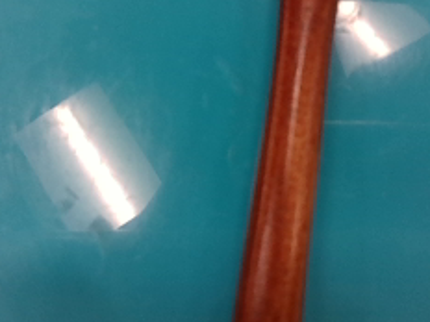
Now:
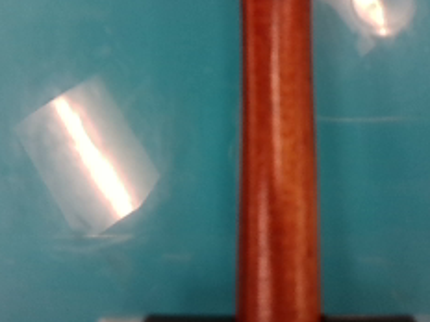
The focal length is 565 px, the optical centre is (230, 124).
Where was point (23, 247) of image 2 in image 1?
[22, 229]
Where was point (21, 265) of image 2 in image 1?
[21, 245]
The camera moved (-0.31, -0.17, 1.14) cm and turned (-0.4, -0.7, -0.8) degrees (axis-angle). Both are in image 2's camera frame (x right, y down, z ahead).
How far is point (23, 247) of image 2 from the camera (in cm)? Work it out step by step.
Match in image 1: (22, 229)
Lens distortion: small
With the camera's turn undone = (22, 229) rotated by (0.4, 0.7, 0.8) degrees = (29, 222)
Shift in y = 222 - 247 = -25 px
Pixels from centre = 222 - 124 = 98 px
Depth = (focal length * move down - pixels from centre * move ahead) / shift = (565 * (-0.17) - 98 * 1.14) / (-25) = (-96.05 - 111.72) / (-25) = -207.77 / (-25) = 8.3 cm
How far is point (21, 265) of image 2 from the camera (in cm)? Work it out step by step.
Match in image 1: (21, 245)
Lens distortion: small
With the camera's turn undone = (21, 245) rotated by (0.4, 0.7, 0.8) degrees = (27, 237)
Shift in y = 237 - 265 = -28 px
Pixels from centre = 237 - 124 = 113 px
Depth = (focal length * move down - pixels from centre * move ahead) / shift = (565 * (-0.17) - 113 * 1.14) / (-28) = (-96.05 - 128.82) / (-28) = -224.87 / (-28) = 8.0 cm
